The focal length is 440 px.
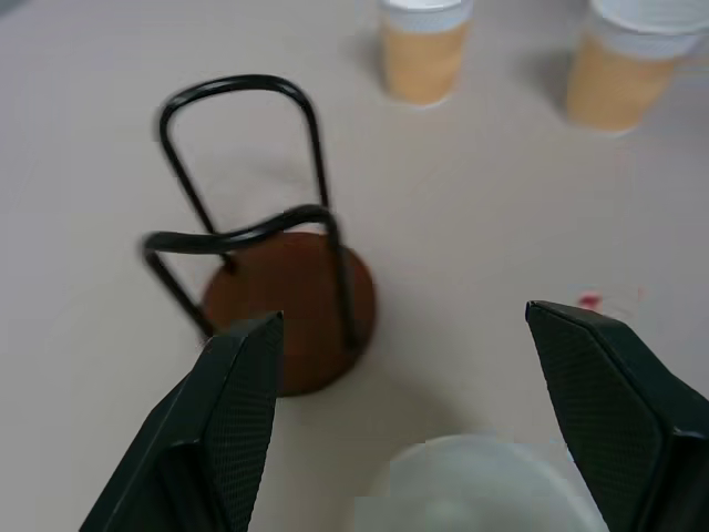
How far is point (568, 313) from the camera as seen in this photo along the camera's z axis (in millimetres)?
90

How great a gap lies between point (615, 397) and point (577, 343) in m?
0.01

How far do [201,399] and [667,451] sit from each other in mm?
67

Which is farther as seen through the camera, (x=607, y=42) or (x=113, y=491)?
(x=607, y=42)

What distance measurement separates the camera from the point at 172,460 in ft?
0.20

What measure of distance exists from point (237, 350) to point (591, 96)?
322 mm

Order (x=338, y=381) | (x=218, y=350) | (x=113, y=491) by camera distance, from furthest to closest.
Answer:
(x=338, y=381) > (x=218, y=350) > (x=113, y=491)

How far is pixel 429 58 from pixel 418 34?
0.070 feet

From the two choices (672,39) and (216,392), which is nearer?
(216,392)

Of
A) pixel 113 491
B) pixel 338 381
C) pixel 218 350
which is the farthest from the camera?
pixel 338 381

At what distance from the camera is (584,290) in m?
0.26

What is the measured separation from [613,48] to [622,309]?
16.6cm

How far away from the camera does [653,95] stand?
0.981 feet

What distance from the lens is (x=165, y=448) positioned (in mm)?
60

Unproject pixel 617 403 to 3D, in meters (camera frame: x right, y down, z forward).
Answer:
(0.042, 0.022, 0.068)

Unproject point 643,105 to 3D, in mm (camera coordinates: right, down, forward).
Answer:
(204, -115, 305)

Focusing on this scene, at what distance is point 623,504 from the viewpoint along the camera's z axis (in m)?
0.07

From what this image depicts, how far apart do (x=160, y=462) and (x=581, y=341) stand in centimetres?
7.3

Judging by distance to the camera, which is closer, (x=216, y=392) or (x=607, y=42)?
(x=216, y=392)

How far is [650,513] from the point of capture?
0.209ft

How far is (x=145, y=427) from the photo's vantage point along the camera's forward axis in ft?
0.21

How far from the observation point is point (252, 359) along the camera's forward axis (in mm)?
81

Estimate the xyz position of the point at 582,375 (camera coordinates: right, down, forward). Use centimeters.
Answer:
(4.2, 2.0, 7.9)
